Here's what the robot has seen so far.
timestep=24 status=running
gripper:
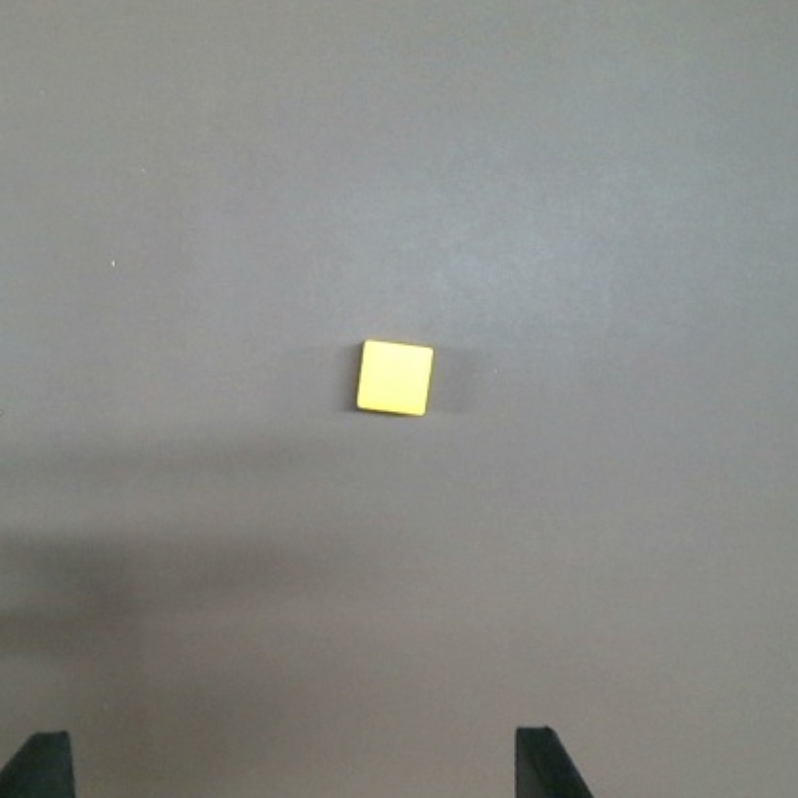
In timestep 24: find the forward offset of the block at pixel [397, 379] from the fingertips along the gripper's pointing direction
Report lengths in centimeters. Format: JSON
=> {"result_cm": 40.3}
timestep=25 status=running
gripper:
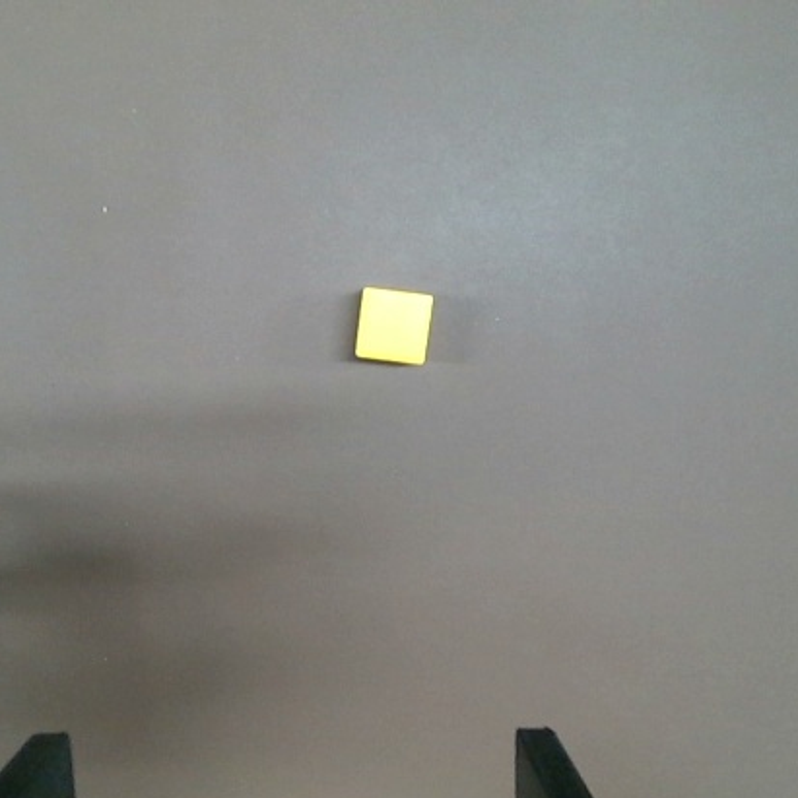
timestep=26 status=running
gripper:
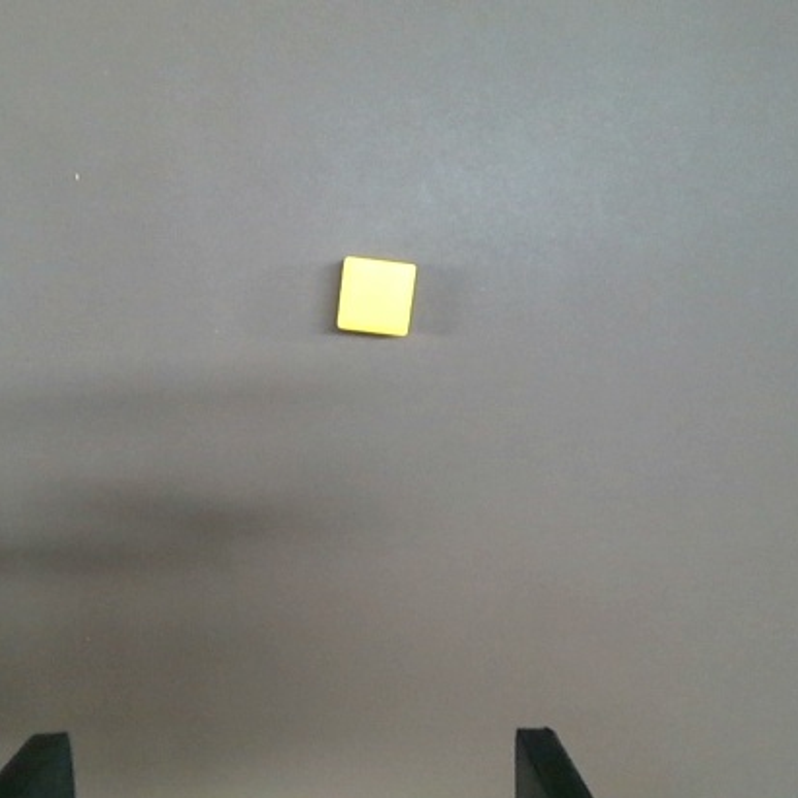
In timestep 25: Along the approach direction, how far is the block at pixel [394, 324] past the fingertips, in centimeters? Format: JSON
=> {"result_cm": 39.5}
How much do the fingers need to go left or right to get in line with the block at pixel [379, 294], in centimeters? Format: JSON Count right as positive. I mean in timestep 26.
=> {"right_cm": 3.9}
